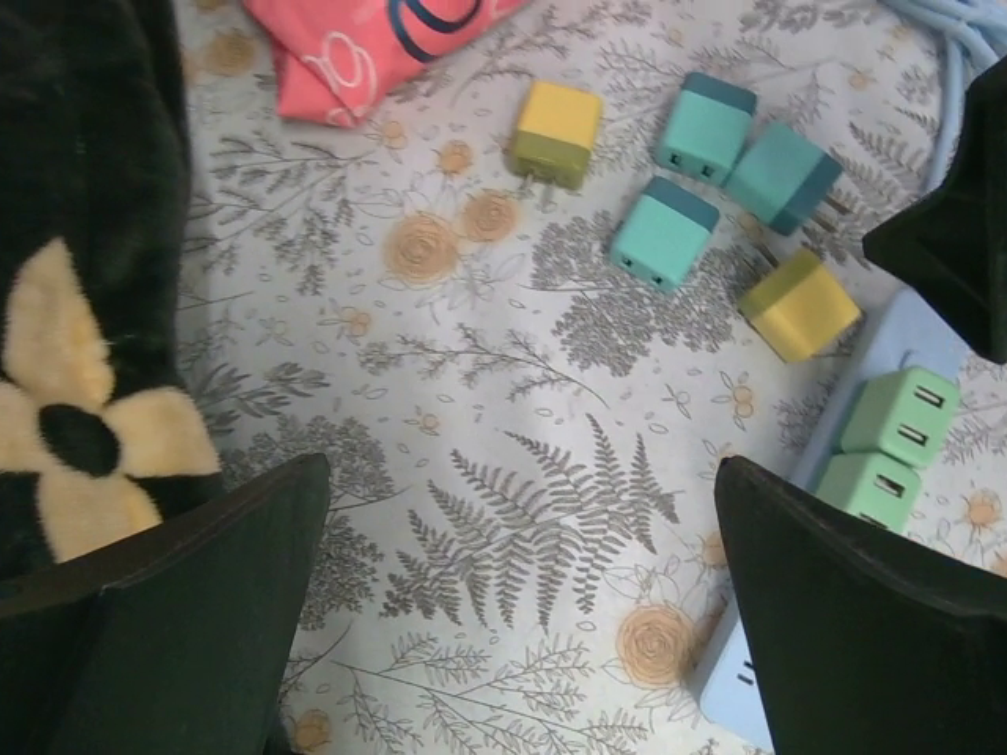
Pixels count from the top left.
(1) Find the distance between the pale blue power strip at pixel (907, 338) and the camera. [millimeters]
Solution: 331 millimetres
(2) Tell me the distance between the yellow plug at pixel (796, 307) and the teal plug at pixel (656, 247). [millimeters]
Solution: 75 millimetres
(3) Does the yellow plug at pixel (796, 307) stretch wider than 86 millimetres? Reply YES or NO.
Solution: NO
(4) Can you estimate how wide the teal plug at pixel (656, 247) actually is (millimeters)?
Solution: 41 millimetres
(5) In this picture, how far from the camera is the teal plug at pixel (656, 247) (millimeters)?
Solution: 339 millimetres
